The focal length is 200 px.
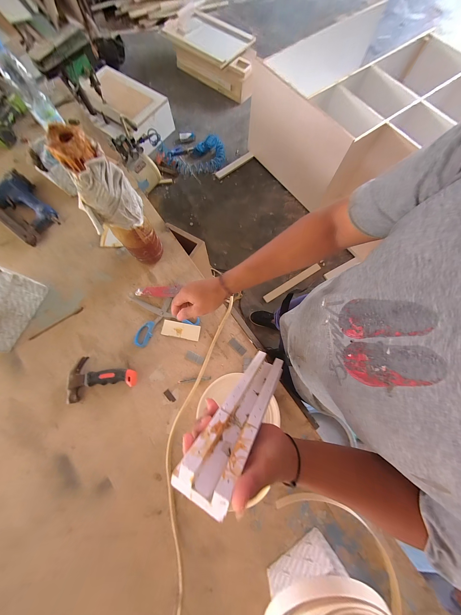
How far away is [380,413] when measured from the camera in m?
0.219

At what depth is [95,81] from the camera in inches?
60.44

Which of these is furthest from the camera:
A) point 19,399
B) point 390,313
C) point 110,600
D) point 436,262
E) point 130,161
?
point 130,161

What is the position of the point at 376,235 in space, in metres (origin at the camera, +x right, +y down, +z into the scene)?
(0.205, -0.102, 0.286)

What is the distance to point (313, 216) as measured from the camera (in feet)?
1.141

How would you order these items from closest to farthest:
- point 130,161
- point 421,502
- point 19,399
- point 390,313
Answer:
point 390,313 → point 421,502 → point 19,399 → point 130,161

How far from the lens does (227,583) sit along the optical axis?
1.333ft

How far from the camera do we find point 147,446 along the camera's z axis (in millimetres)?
474

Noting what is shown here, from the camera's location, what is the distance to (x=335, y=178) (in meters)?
1.425

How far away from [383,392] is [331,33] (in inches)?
96.62

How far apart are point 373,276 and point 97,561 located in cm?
72.9

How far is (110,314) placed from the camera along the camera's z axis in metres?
0.553

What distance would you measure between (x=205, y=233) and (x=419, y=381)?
1.583 metres

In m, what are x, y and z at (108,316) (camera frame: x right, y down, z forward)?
(-0.329, 0.025, 0.551)

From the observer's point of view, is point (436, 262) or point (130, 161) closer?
point (436, 262)

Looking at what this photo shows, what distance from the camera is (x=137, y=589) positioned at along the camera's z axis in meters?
0.401

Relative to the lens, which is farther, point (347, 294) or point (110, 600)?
point (110, 600)

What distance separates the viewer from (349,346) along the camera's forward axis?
11.06 inches

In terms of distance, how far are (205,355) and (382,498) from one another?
387 mm

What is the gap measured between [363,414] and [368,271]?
17.4cm

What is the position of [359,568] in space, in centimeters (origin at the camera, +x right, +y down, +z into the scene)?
(25.4, 51.4, 40.1)

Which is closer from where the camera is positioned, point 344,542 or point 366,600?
point 366,600

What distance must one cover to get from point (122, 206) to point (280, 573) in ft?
2.448
